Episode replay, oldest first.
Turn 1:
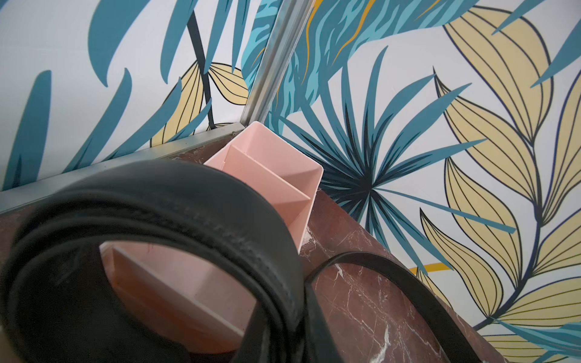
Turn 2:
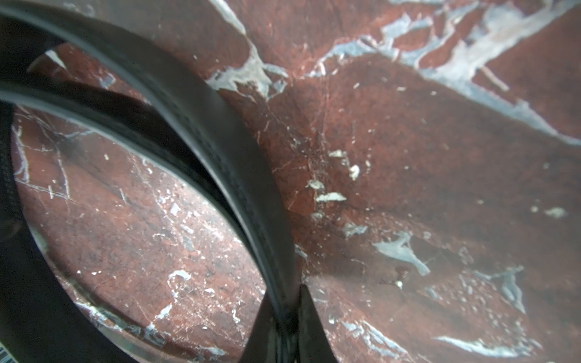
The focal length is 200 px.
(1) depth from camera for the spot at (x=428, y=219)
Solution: 8.2cm
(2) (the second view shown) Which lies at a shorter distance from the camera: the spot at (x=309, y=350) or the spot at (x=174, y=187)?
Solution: the spot at (x=309, y=350)
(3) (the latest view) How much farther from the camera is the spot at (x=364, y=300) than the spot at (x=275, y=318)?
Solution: 3.0cm
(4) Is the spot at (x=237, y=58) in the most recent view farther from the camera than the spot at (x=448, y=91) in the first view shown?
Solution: nope
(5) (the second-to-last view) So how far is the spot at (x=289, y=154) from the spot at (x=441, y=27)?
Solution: 24.6cm
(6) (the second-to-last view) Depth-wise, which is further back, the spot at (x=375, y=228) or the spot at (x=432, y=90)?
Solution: the spot at (x=375, y=228)
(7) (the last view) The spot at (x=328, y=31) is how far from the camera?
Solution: 6.9cm
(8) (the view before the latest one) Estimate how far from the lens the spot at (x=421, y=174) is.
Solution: 33.1cm
